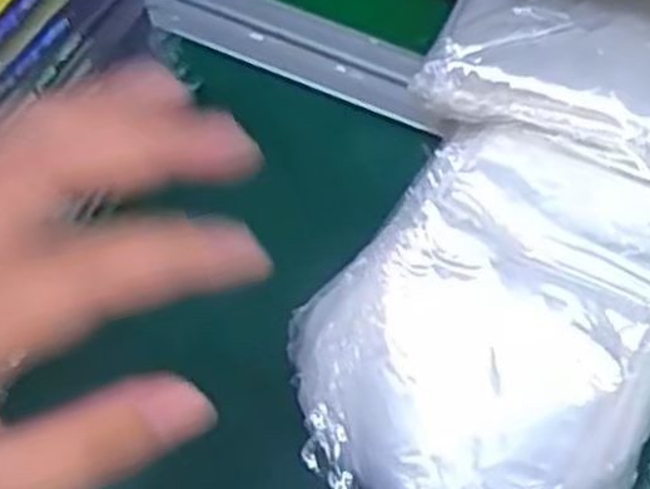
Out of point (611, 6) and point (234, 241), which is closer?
point (234, 241)

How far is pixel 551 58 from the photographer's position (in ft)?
1.424

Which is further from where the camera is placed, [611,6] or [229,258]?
[611,6]

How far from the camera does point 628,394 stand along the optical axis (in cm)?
37.7

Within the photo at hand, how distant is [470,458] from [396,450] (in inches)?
1.12

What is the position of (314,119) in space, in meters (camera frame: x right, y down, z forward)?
(-0.004, -0.061, 0.495)

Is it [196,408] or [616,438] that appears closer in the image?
[196,408]

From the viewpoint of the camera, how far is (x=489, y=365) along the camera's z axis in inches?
15.20

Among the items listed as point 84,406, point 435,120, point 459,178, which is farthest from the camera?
point 435,120

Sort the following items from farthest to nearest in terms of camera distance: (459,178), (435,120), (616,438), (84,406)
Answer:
(435,120)
(459,178)
(616,438)
(84,406)

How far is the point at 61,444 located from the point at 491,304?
197mm

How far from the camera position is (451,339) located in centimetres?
39.1

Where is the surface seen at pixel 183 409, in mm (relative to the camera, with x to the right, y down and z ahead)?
(-36, 42, 259)

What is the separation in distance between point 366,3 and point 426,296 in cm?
21.2

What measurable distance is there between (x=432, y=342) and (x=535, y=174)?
0.333 feet

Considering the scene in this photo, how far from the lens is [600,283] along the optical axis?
1.308ft

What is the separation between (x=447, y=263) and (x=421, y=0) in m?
0.191

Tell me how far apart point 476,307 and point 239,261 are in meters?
0.163

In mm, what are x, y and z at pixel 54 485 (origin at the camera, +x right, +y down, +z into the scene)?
(-67, 60, 253)

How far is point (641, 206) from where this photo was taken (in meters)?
0.435

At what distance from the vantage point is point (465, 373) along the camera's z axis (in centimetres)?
38.6

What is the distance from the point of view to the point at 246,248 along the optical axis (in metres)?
0.258

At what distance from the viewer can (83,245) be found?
24.0 cm
